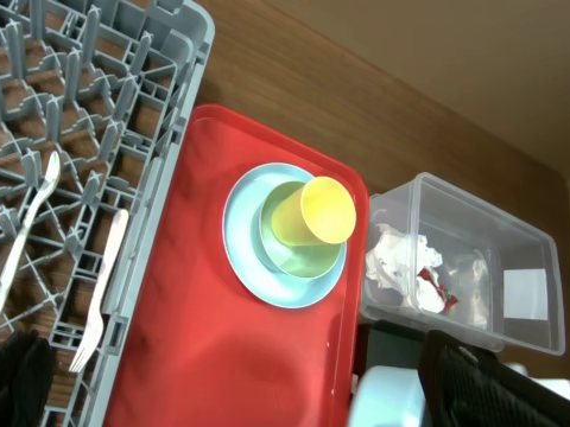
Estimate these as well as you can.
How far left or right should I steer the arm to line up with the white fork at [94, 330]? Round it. Left by 13 centimeters
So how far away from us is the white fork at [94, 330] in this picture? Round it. Around 35 centimeters
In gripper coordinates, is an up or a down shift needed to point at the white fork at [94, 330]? Down
